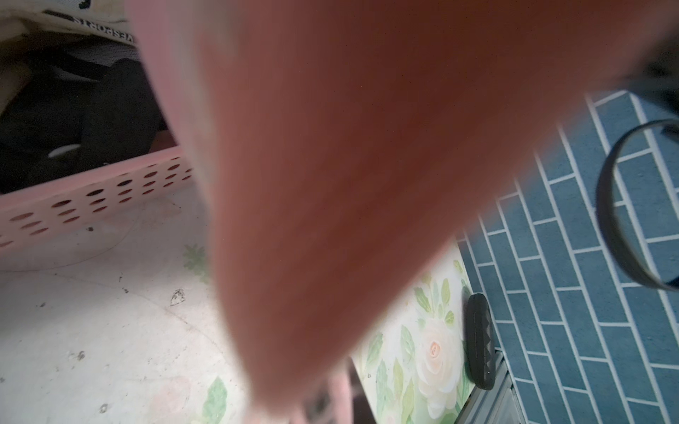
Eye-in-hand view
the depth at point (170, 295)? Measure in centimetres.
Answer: approx. 18.9 centimetres
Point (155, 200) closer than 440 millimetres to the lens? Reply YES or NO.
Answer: YES
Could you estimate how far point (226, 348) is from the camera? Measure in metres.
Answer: approx. 0.204 metres
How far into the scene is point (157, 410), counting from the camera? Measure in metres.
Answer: approx. 0.169 metres
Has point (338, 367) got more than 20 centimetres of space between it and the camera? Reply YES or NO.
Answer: NO
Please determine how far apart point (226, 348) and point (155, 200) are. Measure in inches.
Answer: approx. 5.1 inches
